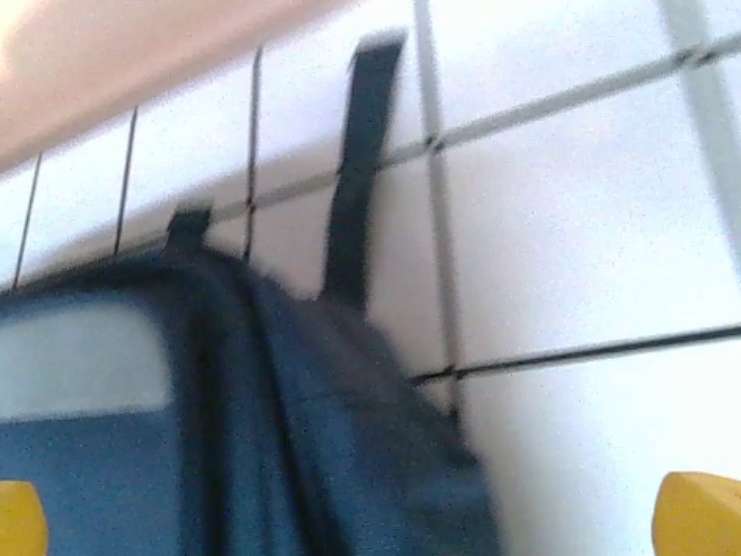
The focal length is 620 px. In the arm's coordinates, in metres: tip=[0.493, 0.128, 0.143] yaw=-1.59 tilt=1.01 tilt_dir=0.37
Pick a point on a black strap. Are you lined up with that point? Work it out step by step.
Black strap: pixel (357, 166)
Spot straight below the gripper: (558, 541)
Offset right in the image ~ -0.061 m
Offset up in the image ~ 0.160 m
Image right, in the arm's axes = (cos(yaw), sin(yaw)) = (cos(-1.59), sin(-1.59)) = (-0.019, -1.000)
Image up, in the arm's axes = (-sin(yaw), cos(yaw)) = (1.000, -0.019)
Move = offset right * image right + offset up * image up = -0.061 * (-0.019, -1.000) + 0.160 * (1.000, -0.019) = (0.161, 0.058) m
New position = tip + move = (0.493, 0.128) + (0.161, 0.058) = (0.654, 0.186) m
Distance to move = sqrt(0.161**2 + 0.058**2) = 0.171 m
Lined up (within 0.02 m)? 0.171 >= 0.02, so no
